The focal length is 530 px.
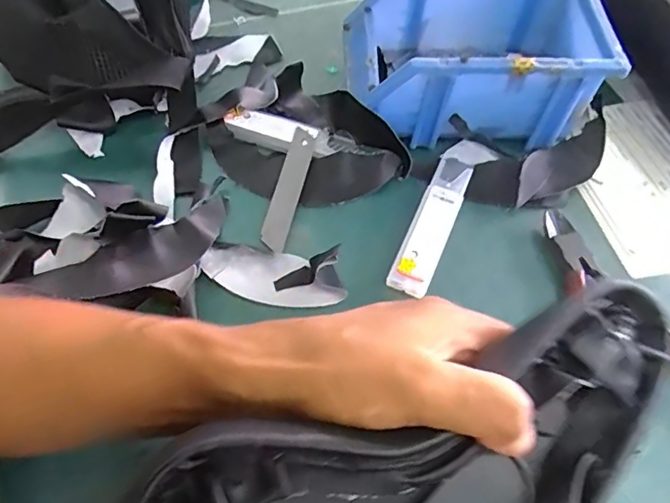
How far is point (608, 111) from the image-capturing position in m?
0.450

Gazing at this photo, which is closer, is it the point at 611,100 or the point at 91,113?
the point at 91,113

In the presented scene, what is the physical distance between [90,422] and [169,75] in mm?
249

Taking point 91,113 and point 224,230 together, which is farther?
point 91,113

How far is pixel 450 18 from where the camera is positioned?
1.480 feet

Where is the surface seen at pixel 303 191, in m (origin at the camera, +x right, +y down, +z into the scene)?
(-0.023, -0.043, 0.378)

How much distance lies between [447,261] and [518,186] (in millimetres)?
84

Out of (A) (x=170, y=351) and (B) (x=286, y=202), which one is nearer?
(A) (x=170, y=351)

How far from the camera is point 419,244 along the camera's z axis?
0.352m

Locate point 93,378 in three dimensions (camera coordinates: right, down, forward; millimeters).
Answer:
(-105, 55, 224)

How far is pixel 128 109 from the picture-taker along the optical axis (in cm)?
40.8

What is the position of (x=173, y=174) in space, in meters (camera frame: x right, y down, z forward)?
(-0.119, -0.057, 0.382)

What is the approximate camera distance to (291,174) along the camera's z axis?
0.383 m

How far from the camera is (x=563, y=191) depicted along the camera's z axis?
39.7 cm

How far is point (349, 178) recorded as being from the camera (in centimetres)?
38.7

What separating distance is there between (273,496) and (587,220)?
1.004 ft

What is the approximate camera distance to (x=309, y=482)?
0.189 metres

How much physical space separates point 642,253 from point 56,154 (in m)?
0.427

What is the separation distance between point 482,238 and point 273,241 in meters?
0.141

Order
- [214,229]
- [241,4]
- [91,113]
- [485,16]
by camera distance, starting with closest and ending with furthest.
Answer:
[214,229] < [91,113] < [485,16] < [241,4]

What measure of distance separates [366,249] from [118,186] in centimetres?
18.0

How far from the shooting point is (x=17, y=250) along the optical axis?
32.7cm

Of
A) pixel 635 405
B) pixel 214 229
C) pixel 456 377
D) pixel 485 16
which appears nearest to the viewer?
pixel 456 377
